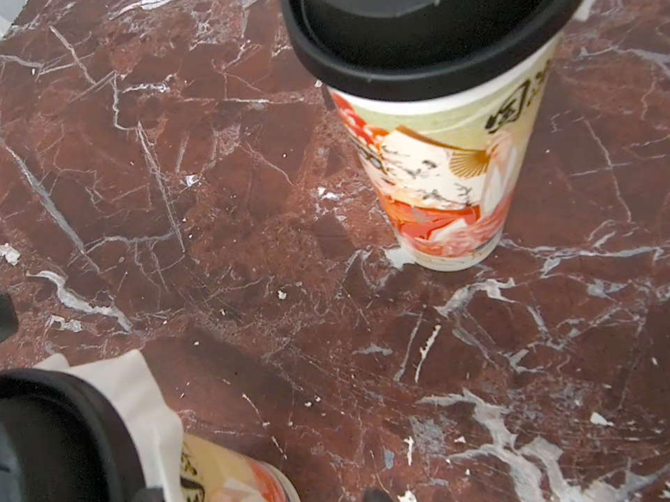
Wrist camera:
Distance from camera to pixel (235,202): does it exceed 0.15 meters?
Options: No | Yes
Yes
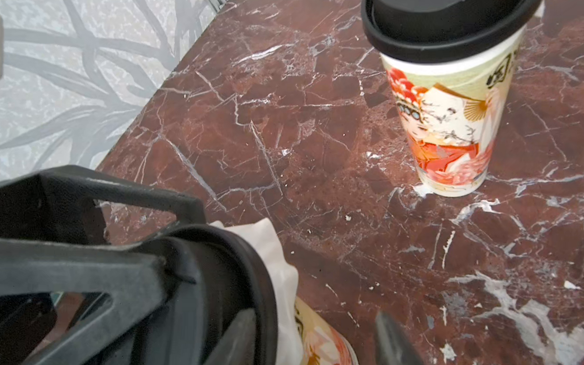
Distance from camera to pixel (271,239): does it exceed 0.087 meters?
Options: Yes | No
Yes
